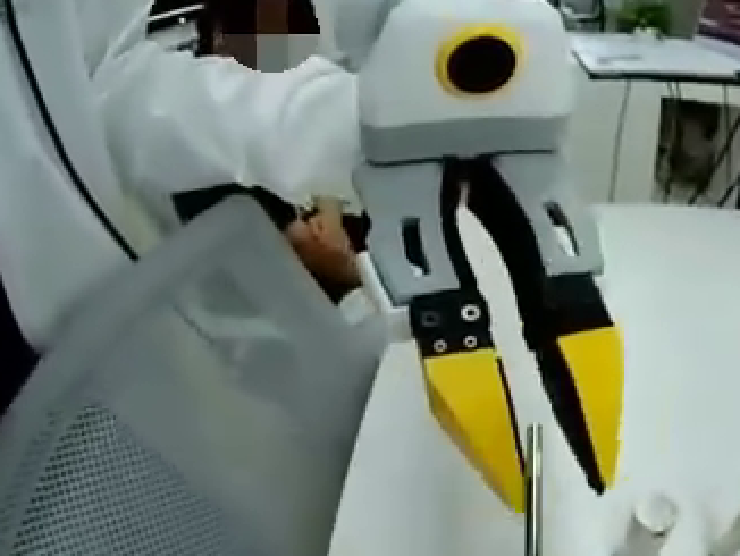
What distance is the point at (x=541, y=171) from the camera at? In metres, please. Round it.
0.17 metres
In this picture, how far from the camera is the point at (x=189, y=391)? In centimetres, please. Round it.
26 centimetres
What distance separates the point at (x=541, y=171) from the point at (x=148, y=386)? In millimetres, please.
215 millimetres
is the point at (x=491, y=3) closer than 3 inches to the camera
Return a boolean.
false
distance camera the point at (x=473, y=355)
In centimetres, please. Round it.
13 centimetres
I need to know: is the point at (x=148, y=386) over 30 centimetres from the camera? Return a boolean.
false
